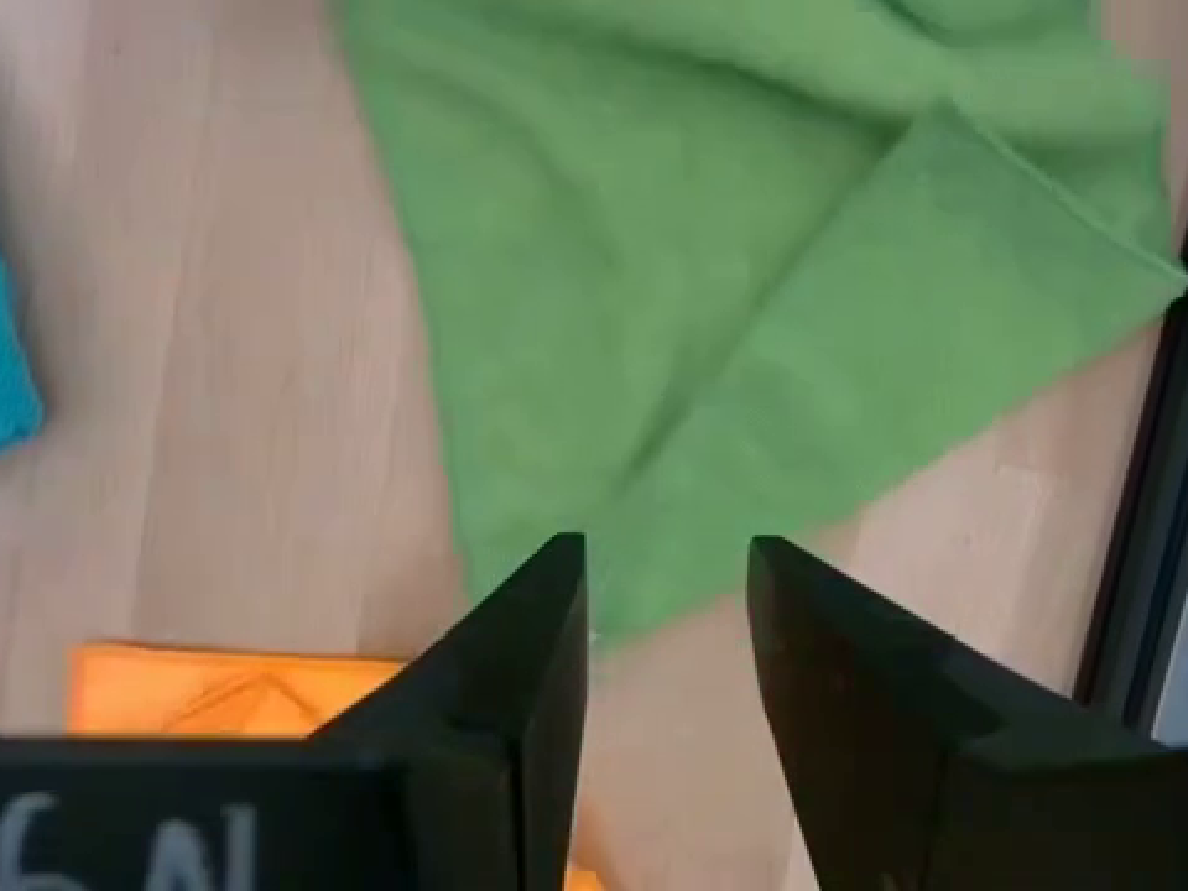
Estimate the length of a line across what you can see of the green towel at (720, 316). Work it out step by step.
Real size ≈ 26.6 cm
Edges: (429, 316), (1149, 316)
Size in pixels = 1149 - 429 = 720 px
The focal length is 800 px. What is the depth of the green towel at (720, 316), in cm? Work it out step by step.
Distance = focal length × real size / size in pixels = 800 × 26.6 / 720 = 29.6 cm
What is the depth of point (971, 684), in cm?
6.5
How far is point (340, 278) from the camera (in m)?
0.31
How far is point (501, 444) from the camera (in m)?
0.31
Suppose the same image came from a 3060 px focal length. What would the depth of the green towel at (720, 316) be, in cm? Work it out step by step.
Distance = focal length × real size / size in pixels = 3060 × 26.6 / 720 = 113.0 cm
